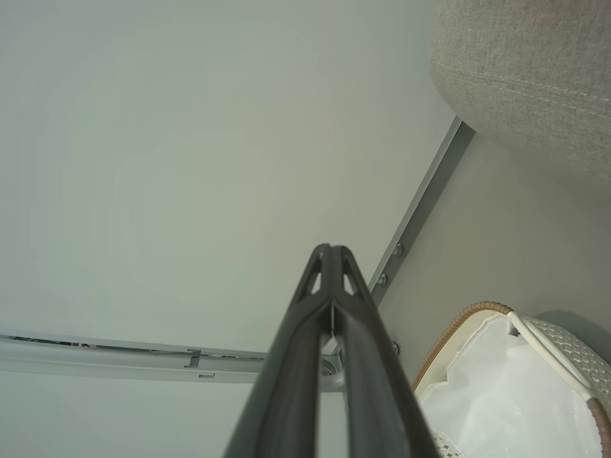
range to the basket near (608, 382)	287 mm.
distance the spot at (135, 416) to the seat near (582, 82)	850 mm.
measured depth of the seat near (582, 82)	154 mm.
d_depth(the spot at (189, 186), the spot at (526, 301))	146 mm.
how much farther the spot at (234, 193) is than the spot at (530, 82)	463 mm.
depth reading for the spot at (135, 416)	651 mm.
